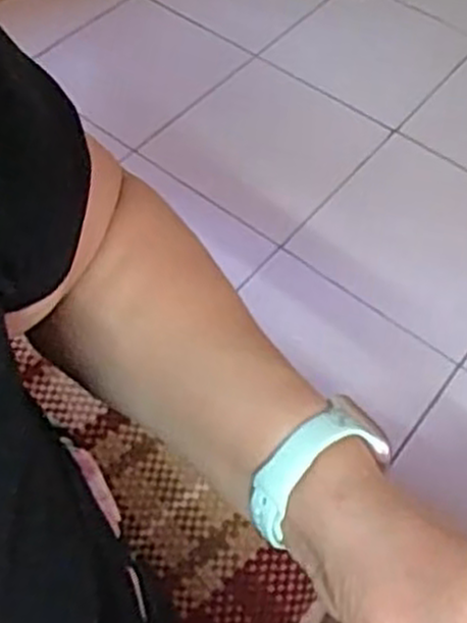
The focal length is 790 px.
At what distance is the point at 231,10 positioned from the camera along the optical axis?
1.415 metres

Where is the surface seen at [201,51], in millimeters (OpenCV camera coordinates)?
(-61, -480, 1411)

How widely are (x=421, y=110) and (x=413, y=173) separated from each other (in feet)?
0.403

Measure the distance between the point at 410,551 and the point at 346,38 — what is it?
1213 millimetres

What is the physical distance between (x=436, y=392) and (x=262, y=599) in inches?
20.41

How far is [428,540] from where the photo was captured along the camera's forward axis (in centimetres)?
31.2

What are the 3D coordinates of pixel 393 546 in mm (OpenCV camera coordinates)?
(61, 85, 309)

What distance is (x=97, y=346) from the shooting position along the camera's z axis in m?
0.403

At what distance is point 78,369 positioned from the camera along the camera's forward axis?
0.420 meters

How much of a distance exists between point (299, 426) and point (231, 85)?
1.147 metres

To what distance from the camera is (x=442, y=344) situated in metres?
1.041

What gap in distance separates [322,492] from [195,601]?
11.07 inches

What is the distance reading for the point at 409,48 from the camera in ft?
4.405

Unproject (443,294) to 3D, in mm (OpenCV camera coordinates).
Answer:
(296, -25, 1100)

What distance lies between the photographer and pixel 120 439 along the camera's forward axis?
2.049 ft

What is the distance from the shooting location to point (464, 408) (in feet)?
3.330

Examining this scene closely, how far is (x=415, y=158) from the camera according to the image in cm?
123.8
